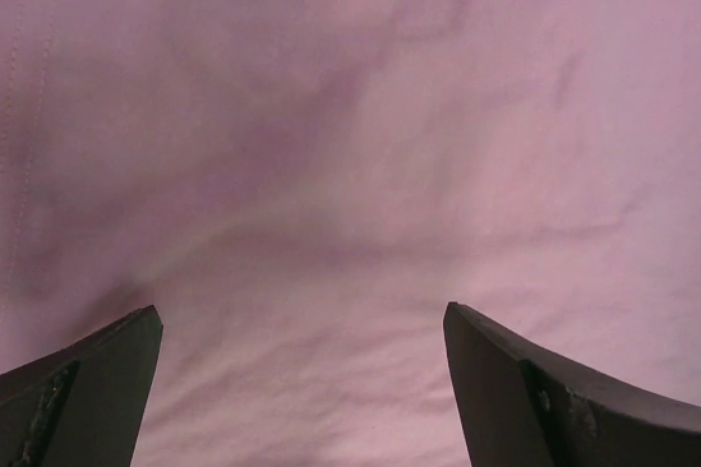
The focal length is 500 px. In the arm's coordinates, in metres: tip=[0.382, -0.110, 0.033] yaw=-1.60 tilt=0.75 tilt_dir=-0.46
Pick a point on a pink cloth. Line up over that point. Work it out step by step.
Pink cloth: pixel (296, 149)
Going straight down, the gripper lands at: (279, 301)
Error right in the picture ≈ 0.006 m
Error up in the picture ≈ 0.049 m
Picture right, in the arm's axes = (cos(yaw), sin(yaw)) = (cos(-1.60), sin(-1.60)) = (-0.029, -1.000)
Picture up, in the arm's axes = (-sin(yaw), cos(yaw)) = (1.000, -0.029)
Move = error right × picture right + error up × picture up = 0.006 × (-0.029, -1.000) + 0.049 × (1.000, -0.029) = (0.049, -0.007) m
Target = tip + move = (0.382, -0.110) + (0.049, -0.007) = (0.431, -0.117) m
Distance to move = √(0.049² + (-0.007)²) = 0.049 m
Lined up before moving (within 0.02 m)? 0.049 ≥ 0.02, so no
